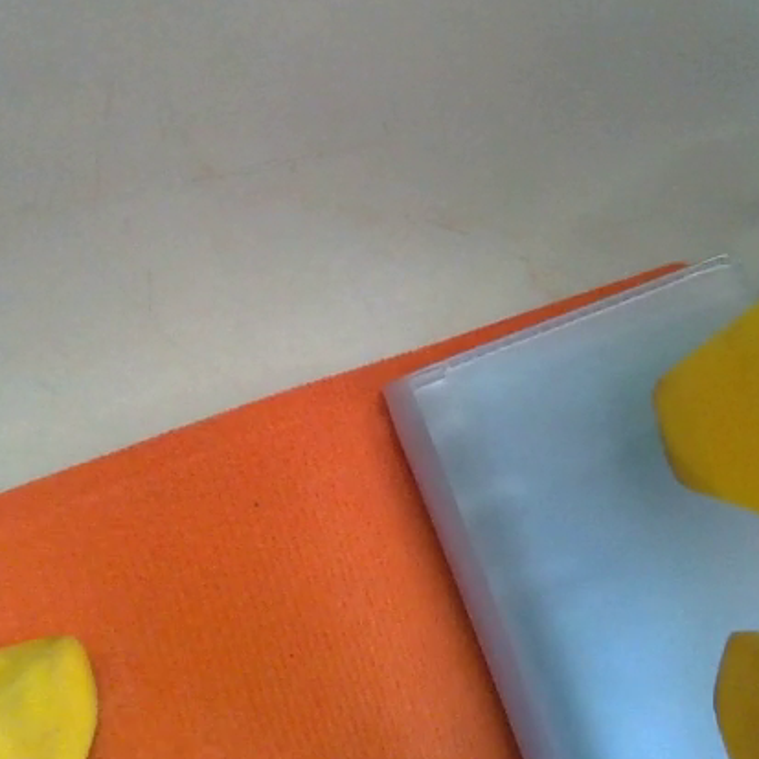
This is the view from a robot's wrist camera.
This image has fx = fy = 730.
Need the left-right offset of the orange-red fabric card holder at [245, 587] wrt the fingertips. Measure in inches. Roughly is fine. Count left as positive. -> 1
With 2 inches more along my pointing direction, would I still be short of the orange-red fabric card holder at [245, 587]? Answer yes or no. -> No
